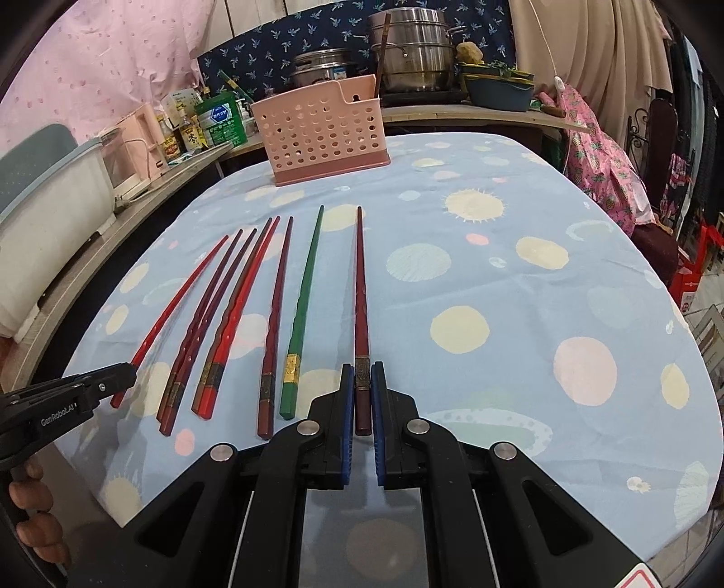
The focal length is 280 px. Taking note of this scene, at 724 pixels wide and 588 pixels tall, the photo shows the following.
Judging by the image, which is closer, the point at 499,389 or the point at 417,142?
the point at 499,389

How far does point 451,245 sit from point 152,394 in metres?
0.267

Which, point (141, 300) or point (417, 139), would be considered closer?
point (141, 300)

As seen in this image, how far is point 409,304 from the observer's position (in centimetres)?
18.1

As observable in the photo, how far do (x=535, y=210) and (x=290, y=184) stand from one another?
1.127ft

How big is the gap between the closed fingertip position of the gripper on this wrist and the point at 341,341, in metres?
0.046

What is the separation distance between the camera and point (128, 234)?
1.162 ft

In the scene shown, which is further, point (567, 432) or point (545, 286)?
point (545, 286)

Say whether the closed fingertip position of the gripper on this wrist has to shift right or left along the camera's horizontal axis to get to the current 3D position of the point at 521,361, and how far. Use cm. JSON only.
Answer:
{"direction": "right", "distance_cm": 8.6}

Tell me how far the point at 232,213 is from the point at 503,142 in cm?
49.6

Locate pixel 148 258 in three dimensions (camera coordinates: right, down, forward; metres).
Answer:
(-0.337, -0.072, 0.340)

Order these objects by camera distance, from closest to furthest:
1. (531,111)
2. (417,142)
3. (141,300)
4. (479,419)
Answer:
1. (479,419)
2. (141,300)
3. (417,142)
4. (531,111)

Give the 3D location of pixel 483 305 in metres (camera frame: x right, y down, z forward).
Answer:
(0.076, 0.001, 0.168)

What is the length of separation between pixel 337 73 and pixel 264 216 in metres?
0.802

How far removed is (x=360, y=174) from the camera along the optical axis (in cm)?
36.4

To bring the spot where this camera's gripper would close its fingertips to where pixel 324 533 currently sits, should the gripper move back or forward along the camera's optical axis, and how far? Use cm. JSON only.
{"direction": "back", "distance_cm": 3.5}

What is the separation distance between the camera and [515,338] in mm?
146

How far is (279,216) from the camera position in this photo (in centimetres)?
30.8

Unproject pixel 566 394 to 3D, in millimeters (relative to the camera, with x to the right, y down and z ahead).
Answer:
(108, 48, 115)

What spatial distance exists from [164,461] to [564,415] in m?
0.233

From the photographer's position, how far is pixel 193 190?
0.551 meters

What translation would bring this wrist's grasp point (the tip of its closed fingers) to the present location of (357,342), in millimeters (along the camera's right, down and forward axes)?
(-5, -17, 18)

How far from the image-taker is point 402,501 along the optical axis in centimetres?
10.1

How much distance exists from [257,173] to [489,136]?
19.15 inches

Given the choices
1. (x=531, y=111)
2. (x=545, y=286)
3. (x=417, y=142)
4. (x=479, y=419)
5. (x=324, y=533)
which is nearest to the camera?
(x=324, y=533)

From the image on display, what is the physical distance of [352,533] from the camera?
0.304 feet

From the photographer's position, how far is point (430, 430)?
70 millimetres
